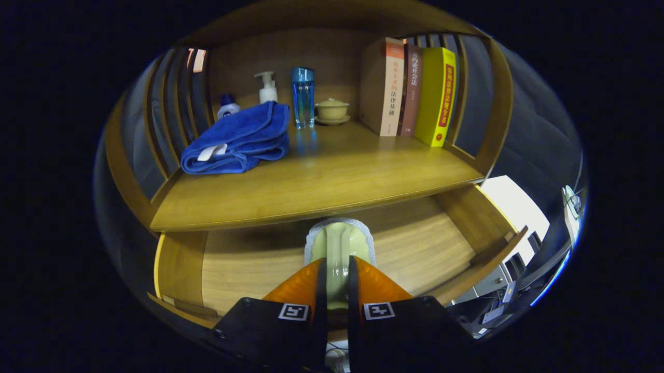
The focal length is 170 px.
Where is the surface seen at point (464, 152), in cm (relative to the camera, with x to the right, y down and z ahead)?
(25.5, -9.5, 26.2)

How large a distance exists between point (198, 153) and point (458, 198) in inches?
18.24

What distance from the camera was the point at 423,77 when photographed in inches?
9.29

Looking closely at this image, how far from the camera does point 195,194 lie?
0.18m

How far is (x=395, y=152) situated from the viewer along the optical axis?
27.3cm

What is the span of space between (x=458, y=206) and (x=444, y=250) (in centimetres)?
10.5

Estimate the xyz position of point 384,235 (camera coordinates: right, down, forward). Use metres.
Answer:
(0.079, 0.082, 0.269)

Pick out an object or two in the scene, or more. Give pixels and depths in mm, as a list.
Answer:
- small bottle (228, 108): 300 mm
- pale green brush (340, 249): 139 mm
- desk (332, 176): 211 mm

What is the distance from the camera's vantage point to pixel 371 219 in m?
0.29

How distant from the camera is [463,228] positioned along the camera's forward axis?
0.26 meters

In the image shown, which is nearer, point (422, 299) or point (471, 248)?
point (422, 299)

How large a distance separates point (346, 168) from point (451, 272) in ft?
0.86

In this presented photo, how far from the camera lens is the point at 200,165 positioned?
8.02 inches

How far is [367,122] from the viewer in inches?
15.08

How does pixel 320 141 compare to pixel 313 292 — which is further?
pixel 320 141

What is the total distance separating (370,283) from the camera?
9.5 centimetres

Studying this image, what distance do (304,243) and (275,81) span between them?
1.435 feet

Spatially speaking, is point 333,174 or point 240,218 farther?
point 333,174
